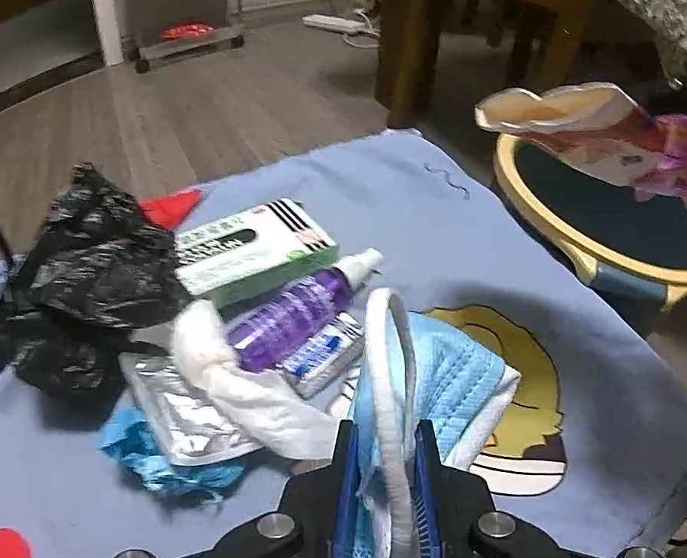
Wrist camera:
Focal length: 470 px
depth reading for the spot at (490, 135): 95.3 cm
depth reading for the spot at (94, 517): 21.2 cm
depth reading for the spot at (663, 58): 47.1 cm
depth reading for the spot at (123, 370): 25.1 cm
